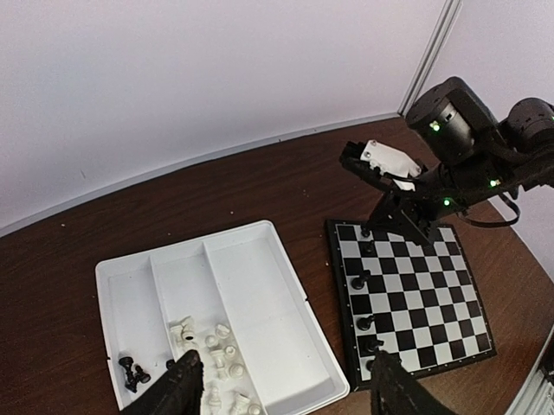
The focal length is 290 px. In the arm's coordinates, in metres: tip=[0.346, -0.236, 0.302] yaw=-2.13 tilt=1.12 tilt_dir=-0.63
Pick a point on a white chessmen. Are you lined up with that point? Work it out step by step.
White chessmen: pixel (243, 401)
Going straight down, the gripper lands at: (253, 401)
Error right in the image ≈ -0.013 m
Error up in the image ≈ -0.001 m
Image right, in the arm's axes = (cos(yaw), sin(yaw)) = (cos(-2.13), sin(-2.13)) = (-0.531, -0.848)
Image up, in the arm's axes = (-sin(yaw), cos(yaw)) = (0.848, -0.531)
Move = error right × image right + error up × image up = -0.013 × (-0.531, -0.848) + (-0.001) × (0.848, -0.531) = (0.006, 0.012) m
Target = tip + move = (0.346, -0.236) + (0.006, 0.012) = (0.352, -0.224) m
Distance to move = √(0.006² + 0.012²) = 0.013 m
Lined up (within 0.02 m)? 0.013 < 0.02, so yes
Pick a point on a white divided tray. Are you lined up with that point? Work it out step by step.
White divided tray: pixel (234, 278)
Going straight down, the gripper lands at: (253, 401)
Error right in the image ≈ -0.037 m
Error up in the image ≈ 0.173 m
Image right, in the arm's axes = (cos(yaw), sin(yaw)) = (cos(-2.13), sin(-2.13)) = (-0.531, -0.848)
Image up, in the arm's axes = (-sin(yaw), cos(yaw)) = (0.848, -0.531)
Move = error right × image right + error up × image up = -0.037 × (-0.531, -0.848) + 0.173 × (0.848, -0.531) = (0.166, -0.060) m
Target = tip + move = (0.346, -0.236) + (0.166, -0.060) = (0.512, -0.296) m
Distance to move = √(0.166² + (-0.060)²) = 0.177 m
Lined up (within 0.02 m)? 0.177 ≥ 0.02, so no
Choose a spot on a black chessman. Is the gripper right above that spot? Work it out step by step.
Black chessman: pixel (358, 281)
Going straight down, the gripper lands at: (253, 401)
Error right in the image ≈ 0.145 m
Error up in the image ≈ 0.172 m
Image right, in the arm's axes = (cos(yaw), sin(yaw)) = (cos(-2.13), sin(-2.13)) = (-0.531, -0.848)
Image up, in the arm's axes = (-sin(yaw), cos(yaw)) = (0.848, -0.531)
Move = error right × image right + error up × image up = 0.145 × (-0.531, -0.848) + 0.172 × (0.848, -0.531) = (0.069, -0.214) m
Target = tip + move = (0.346, -0.236) + (0.069, -0.214) = (0.415, -0.450) m
Distance to move = √(0.069² + (-0.214)²) = 0.225 m
Lined up (within 0.02 m)? 0.225 ≥ 0.02, so no
